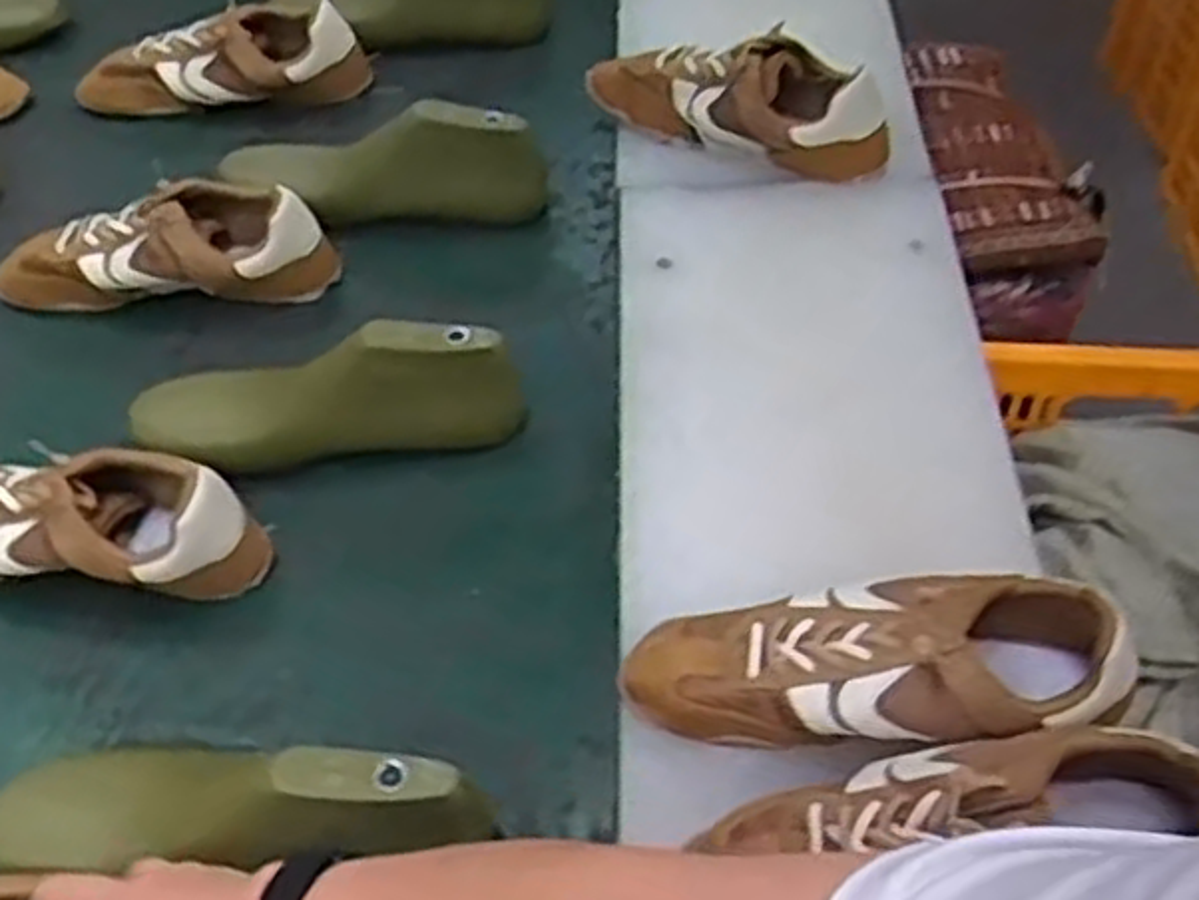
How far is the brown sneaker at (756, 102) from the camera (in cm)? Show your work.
Edges: (589, 69), (890, 148)
Physical size parallel to the image plane ≈ 24.6 cm
Size in pixels = sqrt((890 - 589)^2 + (148 - 69)^2) = 311 px
Focal length ≈ 1270 px
Distance = focal length * physical size / size in pixels = 1270 * 24.6 / 311 = 100.5 cm
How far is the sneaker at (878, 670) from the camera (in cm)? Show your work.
Edges: (621, 666), (1135, 653)
Physical size parallel to the image plane ≈ 26.7 cm
Size in pixels = sqrt((1135 - 621)^2 + (666 - 653)^2) = 514 px
Distance = focal length * physical size / size in pixels = 1270 * 26.7 / 514 = 66.0 cm
